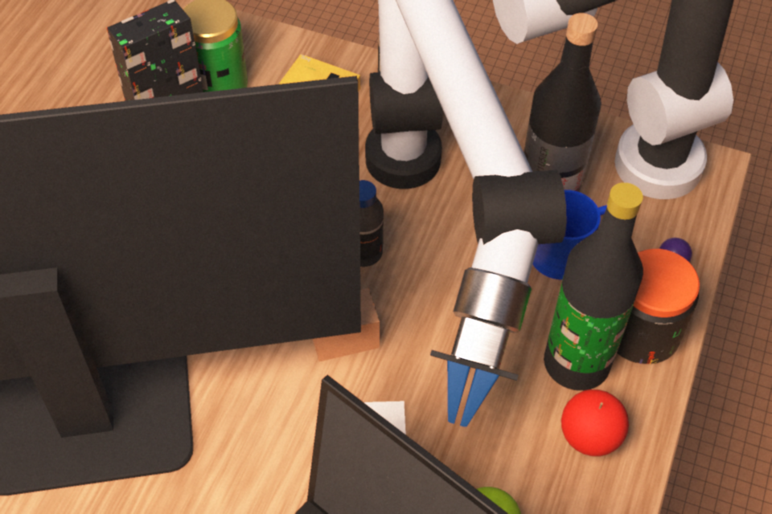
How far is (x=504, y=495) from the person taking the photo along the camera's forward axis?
1.128 m

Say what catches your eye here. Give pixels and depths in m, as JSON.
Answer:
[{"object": "jar", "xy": [218, 44], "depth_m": 1.415}, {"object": "bottle", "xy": [566, 109], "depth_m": 1.231}]

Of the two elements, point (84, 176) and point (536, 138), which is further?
point (536, 138)

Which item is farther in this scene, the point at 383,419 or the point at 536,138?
the point at 536,138

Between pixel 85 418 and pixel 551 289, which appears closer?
pixel 85 418

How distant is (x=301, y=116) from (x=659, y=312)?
49.0 cm

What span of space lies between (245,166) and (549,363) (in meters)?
0.476

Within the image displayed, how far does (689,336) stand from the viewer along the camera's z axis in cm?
130.3

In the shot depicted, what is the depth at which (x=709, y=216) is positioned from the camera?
1.405 m

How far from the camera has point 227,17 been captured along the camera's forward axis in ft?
4.657

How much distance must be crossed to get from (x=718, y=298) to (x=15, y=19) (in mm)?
1333

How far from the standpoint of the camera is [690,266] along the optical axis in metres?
1.223

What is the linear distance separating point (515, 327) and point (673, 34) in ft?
1.320

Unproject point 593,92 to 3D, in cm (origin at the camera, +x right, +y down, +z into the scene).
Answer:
(22.7, -17.9, 123.5)

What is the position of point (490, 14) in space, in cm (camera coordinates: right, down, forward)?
(23.9, -55.1, 257.6)

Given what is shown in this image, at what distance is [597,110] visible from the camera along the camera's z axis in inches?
49.17

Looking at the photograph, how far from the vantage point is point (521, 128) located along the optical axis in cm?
148.5

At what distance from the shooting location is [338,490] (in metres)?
1.109
